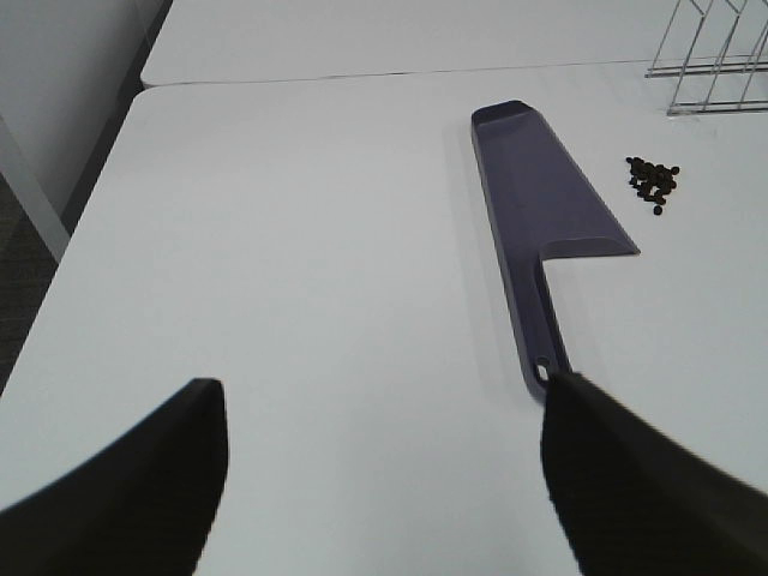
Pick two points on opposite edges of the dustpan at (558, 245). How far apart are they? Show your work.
True size ≈ 11.0 cm
Edge pixels: (497, 259), (624, 231)
Size in the image = √((624 - 497)² + (259 - 231)²) = 130 px
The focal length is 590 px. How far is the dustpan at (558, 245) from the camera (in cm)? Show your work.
Distance = focal length · true size / size in the image = 590 · 11.0 / 130 = 49.9 cm
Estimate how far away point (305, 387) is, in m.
0.409
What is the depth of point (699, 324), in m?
0.430
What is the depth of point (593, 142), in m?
0.573
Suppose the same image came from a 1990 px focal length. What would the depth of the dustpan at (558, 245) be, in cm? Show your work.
Distance = focal length · true size / size in the image = 1990 · 11.0 / 130 = 168.4 cm
